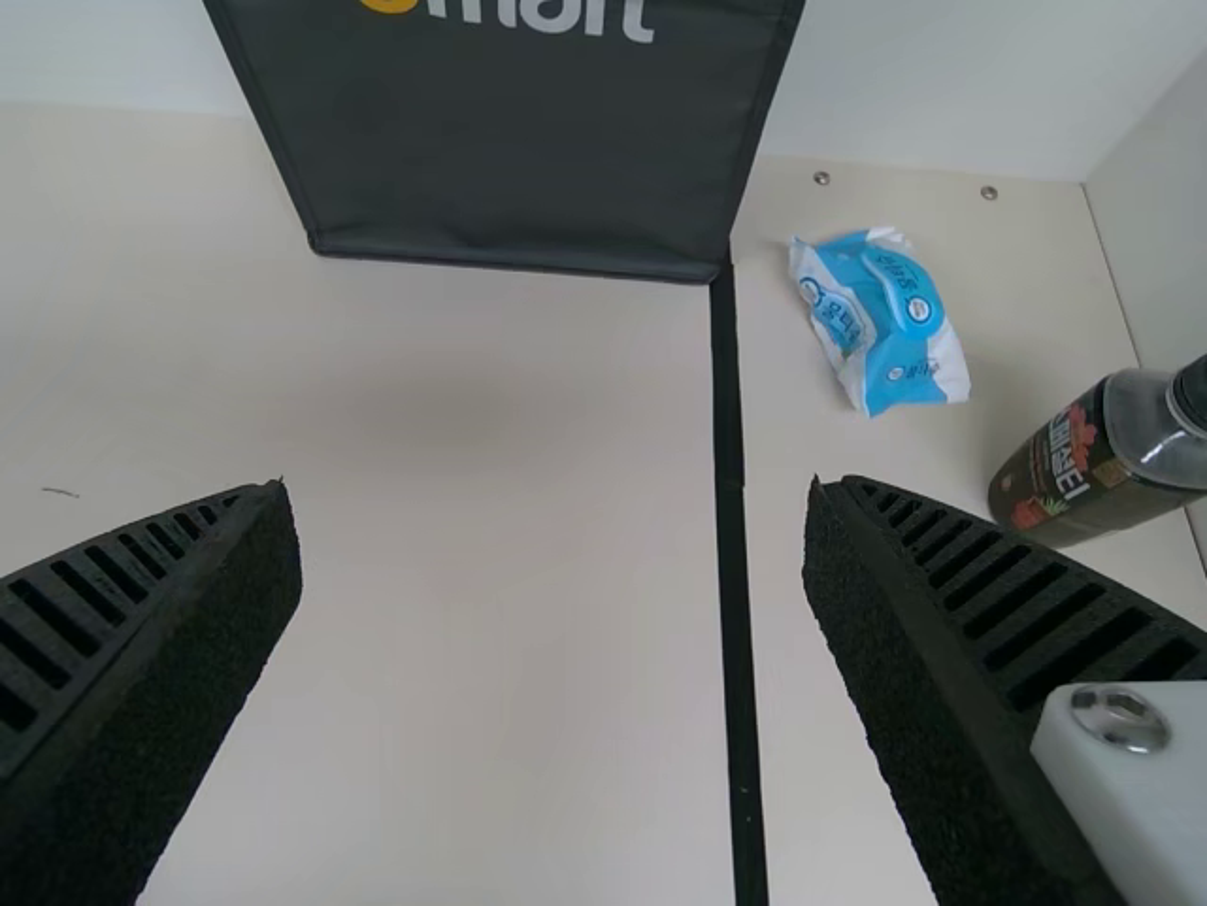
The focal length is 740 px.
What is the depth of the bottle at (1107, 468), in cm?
41.9
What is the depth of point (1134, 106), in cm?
54.5
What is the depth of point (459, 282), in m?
0.522
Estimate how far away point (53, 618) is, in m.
0.081
